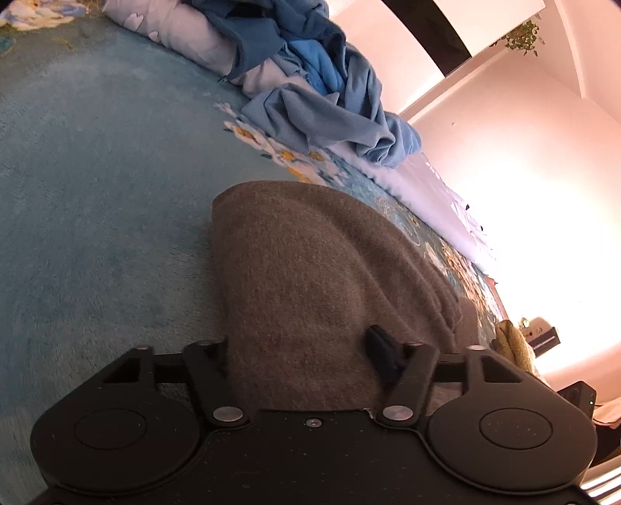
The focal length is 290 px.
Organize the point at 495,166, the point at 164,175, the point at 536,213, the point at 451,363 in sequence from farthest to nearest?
the point at 495,166
the point at 536,213
the point at 164,175
the point at 451,363

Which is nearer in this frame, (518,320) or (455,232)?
(455,232)

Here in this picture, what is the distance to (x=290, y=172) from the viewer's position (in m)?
0.329

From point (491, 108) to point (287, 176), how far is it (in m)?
3.287

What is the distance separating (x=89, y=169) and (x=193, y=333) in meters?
0.122

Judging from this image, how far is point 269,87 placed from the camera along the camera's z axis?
0.345 m

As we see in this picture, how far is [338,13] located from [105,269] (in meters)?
1.813

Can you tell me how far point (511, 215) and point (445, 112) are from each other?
1.653 metres

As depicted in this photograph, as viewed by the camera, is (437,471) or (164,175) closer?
(437,471)

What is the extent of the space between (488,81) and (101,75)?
149.81 inches

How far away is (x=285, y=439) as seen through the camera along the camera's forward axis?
0.170 feet

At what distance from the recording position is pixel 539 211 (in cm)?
184.6

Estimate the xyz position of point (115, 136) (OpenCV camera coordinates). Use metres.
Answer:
(-0.147, -0.090, 0.161)

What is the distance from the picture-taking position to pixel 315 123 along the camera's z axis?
33.8cm

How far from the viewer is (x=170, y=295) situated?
0.140m

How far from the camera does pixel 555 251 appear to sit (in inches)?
65.21

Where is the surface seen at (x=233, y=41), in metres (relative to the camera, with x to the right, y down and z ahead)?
(-0.106, -0.282, 0.287)

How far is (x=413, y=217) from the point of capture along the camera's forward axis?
24.52 inches

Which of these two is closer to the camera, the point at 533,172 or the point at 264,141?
the point at 264,141

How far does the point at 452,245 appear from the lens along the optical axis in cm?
77.5

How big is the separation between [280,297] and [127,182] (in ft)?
0.414

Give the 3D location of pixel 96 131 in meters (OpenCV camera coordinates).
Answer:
(-0.158, -0.092, 0.149)

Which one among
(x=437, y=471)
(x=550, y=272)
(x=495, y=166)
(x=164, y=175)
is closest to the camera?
(x=437, y=471)
